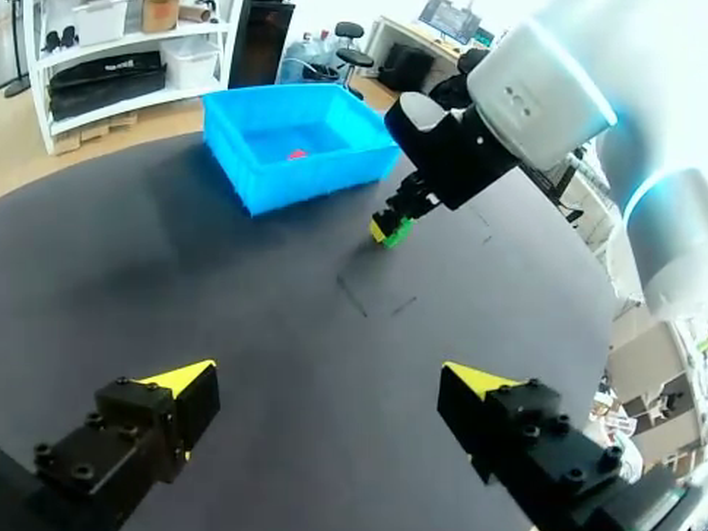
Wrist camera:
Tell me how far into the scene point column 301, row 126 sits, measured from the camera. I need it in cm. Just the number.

44.0

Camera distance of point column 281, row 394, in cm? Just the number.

22.7

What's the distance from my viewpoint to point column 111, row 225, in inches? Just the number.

9.6

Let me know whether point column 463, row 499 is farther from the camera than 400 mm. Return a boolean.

False

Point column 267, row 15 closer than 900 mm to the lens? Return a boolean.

False

